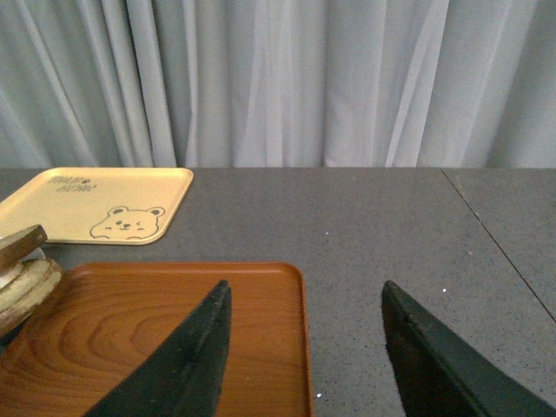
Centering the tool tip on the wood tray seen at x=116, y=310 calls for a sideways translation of 7.7 inches left.
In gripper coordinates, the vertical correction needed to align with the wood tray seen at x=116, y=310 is 9.0 inches down.
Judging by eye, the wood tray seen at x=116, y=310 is 15.7 inches from the camera.
